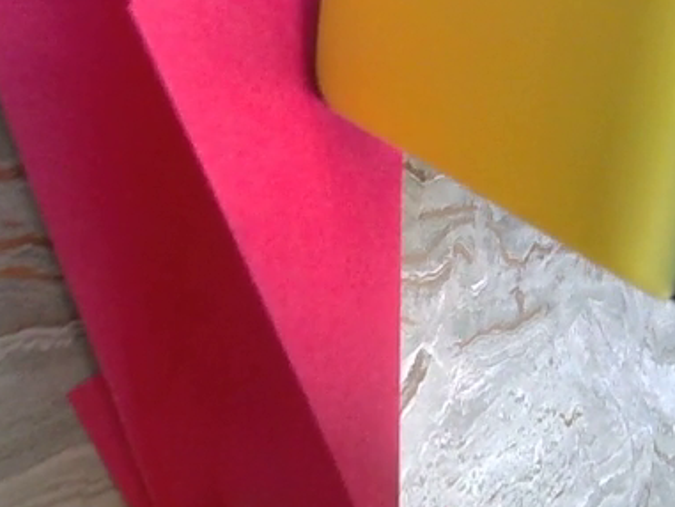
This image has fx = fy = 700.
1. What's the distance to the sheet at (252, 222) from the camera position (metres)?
Around 0.068 metres.
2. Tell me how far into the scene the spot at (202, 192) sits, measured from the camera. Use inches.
Roughly 2.6 inches.
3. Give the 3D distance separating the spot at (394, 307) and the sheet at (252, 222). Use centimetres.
Straight line: 2.2 centimetres.
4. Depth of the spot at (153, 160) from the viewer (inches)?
It's roughly 2.7 inches from the lens.
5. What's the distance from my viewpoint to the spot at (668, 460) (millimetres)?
It's about 289 millimetres away.
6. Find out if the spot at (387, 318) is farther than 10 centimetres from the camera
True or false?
false
